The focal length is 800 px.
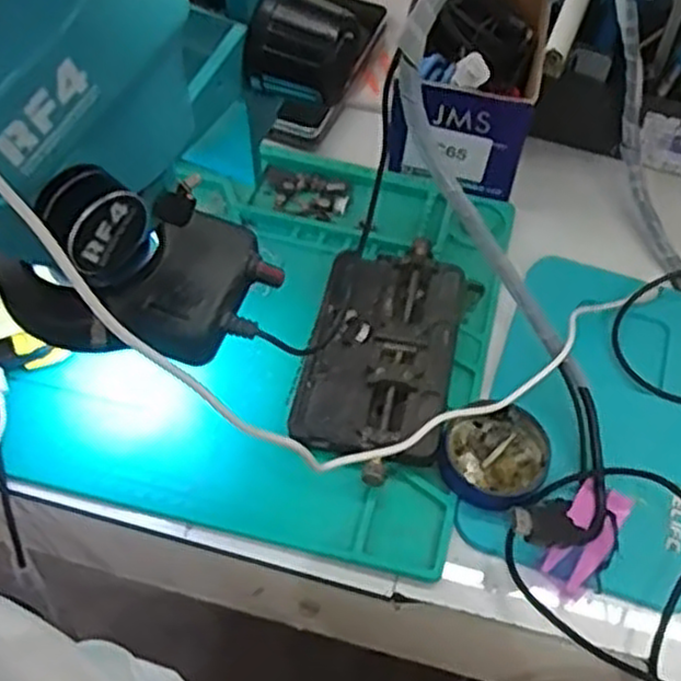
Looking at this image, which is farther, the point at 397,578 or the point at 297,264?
the point at 297,264

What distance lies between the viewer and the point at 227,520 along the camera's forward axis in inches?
17.48

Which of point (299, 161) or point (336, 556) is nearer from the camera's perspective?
point (336, 556)

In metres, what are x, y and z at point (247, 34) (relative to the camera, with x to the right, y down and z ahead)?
(-0.043, -0.143, 0.387)

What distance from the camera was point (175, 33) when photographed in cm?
27.9

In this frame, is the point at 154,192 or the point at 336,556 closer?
the point at 154,192

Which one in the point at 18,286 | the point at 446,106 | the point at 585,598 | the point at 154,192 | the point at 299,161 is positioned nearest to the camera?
the point at 154,192

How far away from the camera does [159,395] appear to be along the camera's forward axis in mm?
492

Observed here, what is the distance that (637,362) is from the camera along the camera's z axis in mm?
509

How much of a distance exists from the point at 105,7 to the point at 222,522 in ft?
0.912

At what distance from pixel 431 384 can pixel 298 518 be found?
0.365 ft

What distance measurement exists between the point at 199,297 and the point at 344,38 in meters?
0.143

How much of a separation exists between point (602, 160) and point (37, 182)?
0.488 m

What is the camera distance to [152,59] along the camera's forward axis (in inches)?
10.78

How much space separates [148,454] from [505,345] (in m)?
0.234

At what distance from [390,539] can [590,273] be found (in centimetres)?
24.9

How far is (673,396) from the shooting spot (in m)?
0.497

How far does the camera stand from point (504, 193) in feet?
1.925

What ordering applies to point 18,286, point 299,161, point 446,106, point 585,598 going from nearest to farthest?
1. point 18,286
2. point 585,598
3. point 446,106
4. point 299,161

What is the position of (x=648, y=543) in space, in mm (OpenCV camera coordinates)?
(173, 114, 437)

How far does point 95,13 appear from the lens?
246 mm

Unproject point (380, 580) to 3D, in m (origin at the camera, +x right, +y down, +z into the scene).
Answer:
(0.022, 0.129, 0.422)

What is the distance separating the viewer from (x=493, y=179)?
576mm
